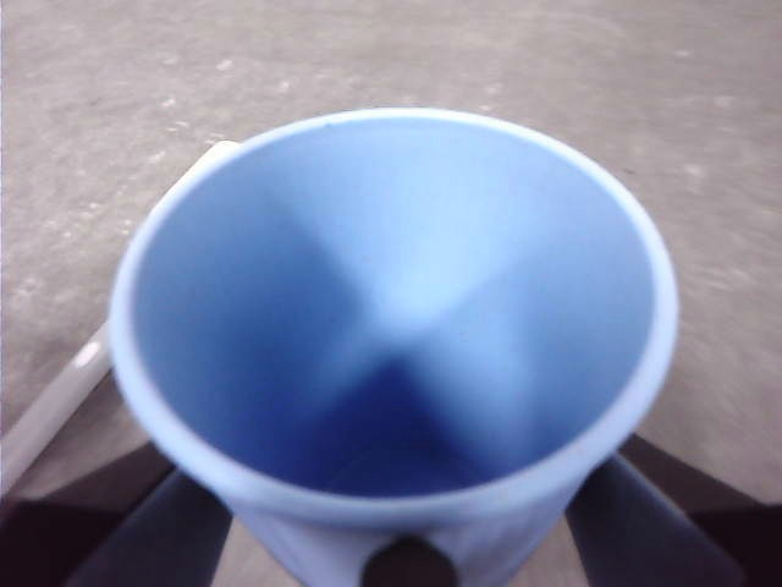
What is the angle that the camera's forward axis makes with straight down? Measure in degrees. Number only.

41

